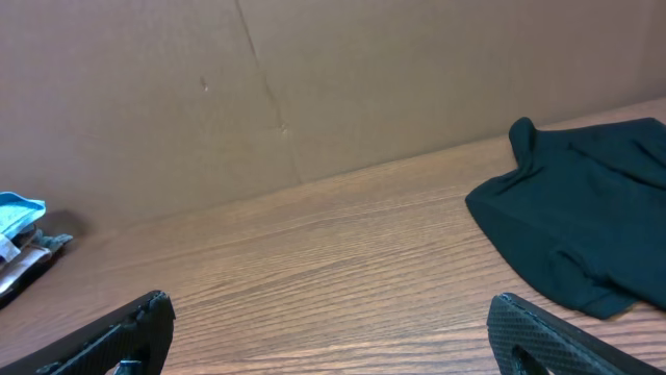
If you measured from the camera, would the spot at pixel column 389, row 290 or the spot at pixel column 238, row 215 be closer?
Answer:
The spot at pixel column 389, row 290.
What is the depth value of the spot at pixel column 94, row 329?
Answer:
6.8 centimetres.
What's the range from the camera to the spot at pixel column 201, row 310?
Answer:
40.3 centimetres.
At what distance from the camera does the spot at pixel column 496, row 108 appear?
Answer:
57.9 centimetres.
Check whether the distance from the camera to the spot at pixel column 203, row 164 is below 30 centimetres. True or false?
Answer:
False.
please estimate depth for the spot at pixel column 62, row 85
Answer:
56.4 centimetres.
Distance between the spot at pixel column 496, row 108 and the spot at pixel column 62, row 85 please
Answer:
74.0 centimetres.
